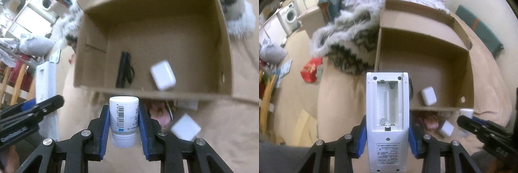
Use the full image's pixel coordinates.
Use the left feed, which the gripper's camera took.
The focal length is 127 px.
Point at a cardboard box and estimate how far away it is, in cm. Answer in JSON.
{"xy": [226, 49], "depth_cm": 13.2}
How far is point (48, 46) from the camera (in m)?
1.71
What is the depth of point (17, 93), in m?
1.06
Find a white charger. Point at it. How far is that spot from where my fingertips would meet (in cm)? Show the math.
Where the fingertips would meet: at (125, 112), depth ≈ 12.9 cm
White charger: at (163, 75), depth ≈ 23.9 cm
Ahead = object depth − fingertip depth = 23.9 − 12.9 = 11.0 cm
Right of the fingertips ≈ 7.4 cm
Down from the fingertips ≈ -4.0 cm
Straight-line distance = √(ahead² + right² + down²) = √(11.0² + 7.4² + (-4.0)²) = 13.8 cm
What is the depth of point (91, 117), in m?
0.30
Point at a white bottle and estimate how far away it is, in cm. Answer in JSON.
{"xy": [124, 120], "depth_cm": 10.1}
